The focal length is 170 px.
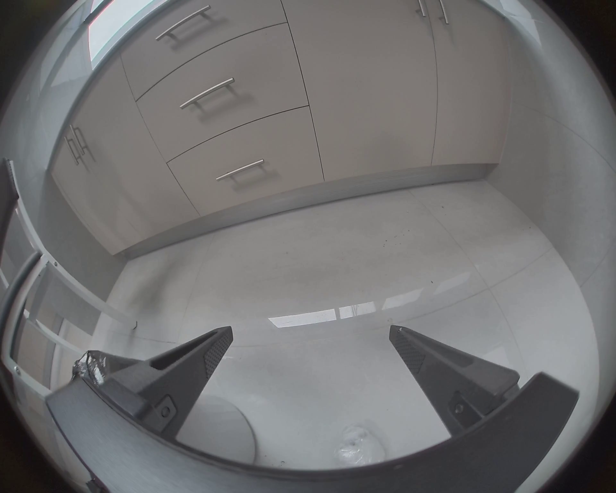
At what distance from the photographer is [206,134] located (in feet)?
1.153

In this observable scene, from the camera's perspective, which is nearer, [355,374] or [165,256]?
[355,374]

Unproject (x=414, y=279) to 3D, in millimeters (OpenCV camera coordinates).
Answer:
(245, 74, 336)

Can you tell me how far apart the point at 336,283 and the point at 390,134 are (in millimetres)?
435

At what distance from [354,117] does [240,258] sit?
1.712 feet

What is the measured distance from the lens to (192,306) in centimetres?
41.7

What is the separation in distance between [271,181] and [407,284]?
0.459 metres

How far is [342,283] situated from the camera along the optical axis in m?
0.375

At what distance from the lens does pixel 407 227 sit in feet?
1.456

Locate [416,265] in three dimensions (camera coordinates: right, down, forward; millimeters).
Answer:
(263, 47, 357)

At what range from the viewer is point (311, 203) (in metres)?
0.604

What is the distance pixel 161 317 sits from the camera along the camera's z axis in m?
0.409

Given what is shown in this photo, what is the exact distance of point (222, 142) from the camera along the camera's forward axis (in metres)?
0.376

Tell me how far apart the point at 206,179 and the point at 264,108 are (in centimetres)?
27.1

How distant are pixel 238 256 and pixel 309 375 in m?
0.402

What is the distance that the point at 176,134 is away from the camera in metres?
0.331

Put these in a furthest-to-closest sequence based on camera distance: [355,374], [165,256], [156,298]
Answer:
[165,256] > [156,298] > [355,374]

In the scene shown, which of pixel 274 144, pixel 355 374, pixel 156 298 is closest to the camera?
pixel 355 374

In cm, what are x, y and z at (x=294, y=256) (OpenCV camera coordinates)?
(-3.6, 2.8, 46.5)

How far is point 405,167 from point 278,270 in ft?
1.651

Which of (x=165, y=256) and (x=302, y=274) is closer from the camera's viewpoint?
(x=302, y=274)

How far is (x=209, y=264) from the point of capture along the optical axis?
0.527 metres

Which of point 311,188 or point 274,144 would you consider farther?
point 311,188
